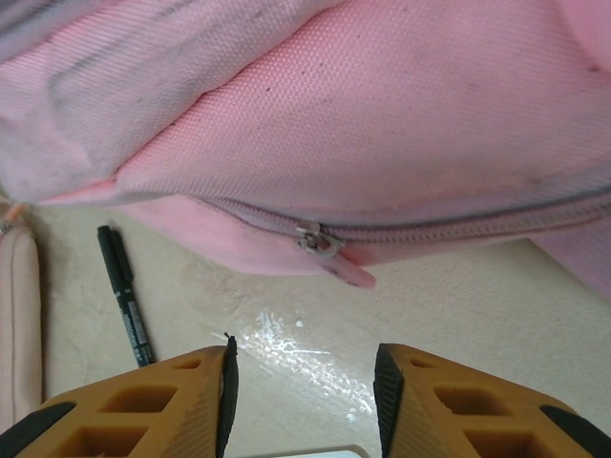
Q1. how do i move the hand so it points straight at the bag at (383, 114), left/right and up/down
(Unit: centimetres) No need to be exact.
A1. right 2 cm, up 6 cm

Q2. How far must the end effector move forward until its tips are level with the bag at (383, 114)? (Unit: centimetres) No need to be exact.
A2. 1 cm

